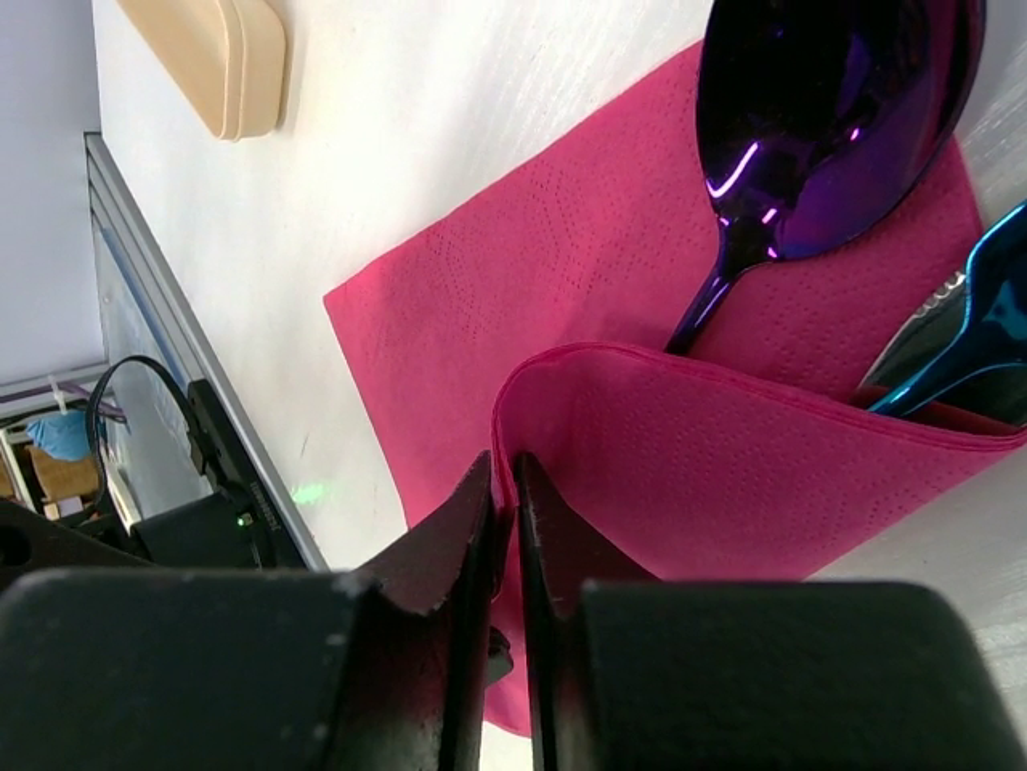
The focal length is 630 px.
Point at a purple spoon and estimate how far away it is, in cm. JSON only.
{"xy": [832, 100], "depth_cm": 8.8}
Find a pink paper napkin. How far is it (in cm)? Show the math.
Pixel: (729, 465)
Edges: (562, 139), (822, 564)
Size in pixels = sqrt((822 - 562)**2 + (564 - 139)**2) = 498 px
Real size ~ 10.3 cm
Distance from the camera = focal length * real size / size in pixels = 630 * 10.3 / 498 = 13.0 cm
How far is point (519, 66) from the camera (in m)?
0.143
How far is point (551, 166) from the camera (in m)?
0.144
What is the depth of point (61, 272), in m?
0.533
